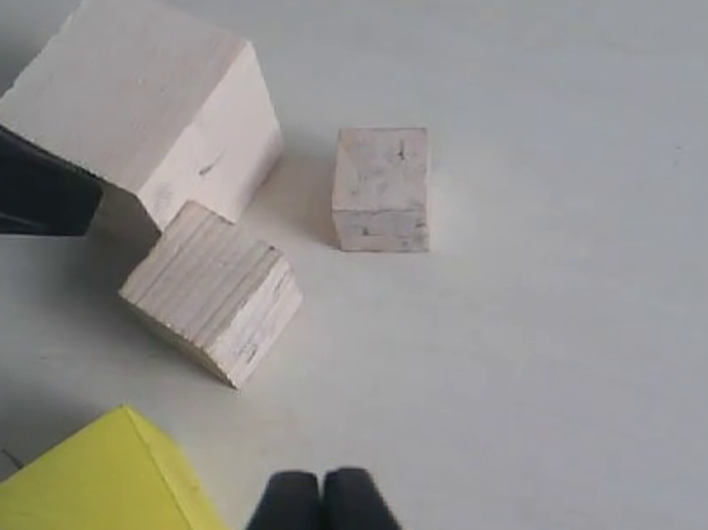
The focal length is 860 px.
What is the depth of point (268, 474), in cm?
35.6
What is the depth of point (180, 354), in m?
0.39
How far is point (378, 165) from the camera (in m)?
0.36
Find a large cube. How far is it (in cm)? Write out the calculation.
Pixel: (147, 109)
Opposite edges: (55, 35), (263, 176)
Size in pixels = √((263 − 55)² + (176 − 35)²) = 251 px
Physical size ≈ 10.8 cm
Distance from the camera = focal length × physical size / size in pixels = 860 × 10.8 / 251 = 37.0 cm
